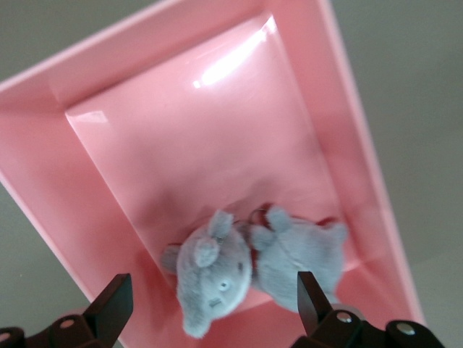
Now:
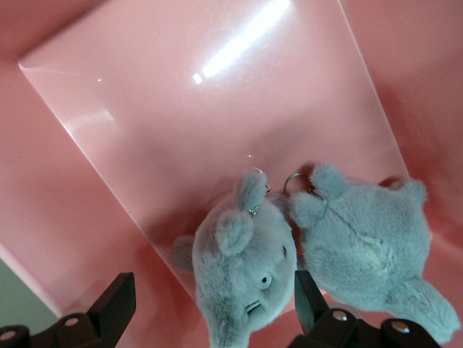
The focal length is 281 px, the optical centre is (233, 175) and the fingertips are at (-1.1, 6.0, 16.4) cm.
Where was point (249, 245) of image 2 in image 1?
[216, 261]
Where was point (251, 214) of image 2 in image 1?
[219, 241]
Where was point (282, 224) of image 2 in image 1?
[242, 247]
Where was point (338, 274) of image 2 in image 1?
[277, 285]
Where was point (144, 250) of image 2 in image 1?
[141, 253]
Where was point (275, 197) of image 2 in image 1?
[241, 224]
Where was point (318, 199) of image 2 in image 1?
[270, 231]
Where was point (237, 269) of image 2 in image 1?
[206, 276]
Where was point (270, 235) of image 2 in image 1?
[231, 255]
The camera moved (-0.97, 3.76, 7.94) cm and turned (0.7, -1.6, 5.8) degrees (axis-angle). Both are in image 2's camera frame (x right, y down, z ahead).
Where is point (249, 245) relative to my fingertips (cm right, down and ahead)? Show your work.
Same point in image 1: (216, 261)
Lens distortion: small
Corrected for the turn = (216, 261) rotated by (-0.7, 1.6, -5.8) degrees = (233, 266)
Disparity in y = 266 - 245 = 21 px
Pixels from centre = 266 - 175 = 91 px
Depth = (focal length * move down - pixels from centre * move ahead) / disparity = (281 * 3.76 - 91 * 7.94) / 21 = (1056.56 - 722.54) / 21 = 334.02 / 21 = 15.9 cm
Right of the camera = (x - centre x) * depth / focal length = (249 - 233) * 15.9 / 281 = 0.9 cm
Down from the camera = (y - centre y) * depth / focal length = (245 - 175) * 15.9 / 281 = 4.0 cm
Offset = (right, down, depth) - fingertips = (0.9, 4.0, 15.9) - (-1.1, 6.0, 16.4) = (2.0, -2.0, -0.5) cm
Between the fingers? no
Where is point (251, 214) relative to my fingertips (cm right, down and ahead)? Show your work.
Same point in image 1: (219, 241)
Lens distortion: small
Corrected for the turn = (219, 241) rotated by (-0.7, 1.6, -5.8) degrees = (234, 245)
Disparity in y = 245 - 214 = 31 px
Pixels from centre = 245 - 175 = 70 px
Depth = (focal length * move down - pixels from centre * move ahead) / disparity = (281 * 3.76 - 70 * 7.94) / 31 = (1056.56 - 555.8) / 31 = 500.76 / 31 = 16.2 cm
Right of the camera = (x - centre x) * depth / focal length = (251 - 233) * 16.2 / 281 = 1.0 cm
Down from the camera = (y - centre y) * depth / focal length = (214 - 175) * 16.2 / 281 = 2.2 cm
Offset = (right, down, depth) - fingertips = (1.0, 2.2, 16.2) - (-1.1, 6.0, 16.4) = (2.1, -3.8, -0.2) cm
Between the fingers? no
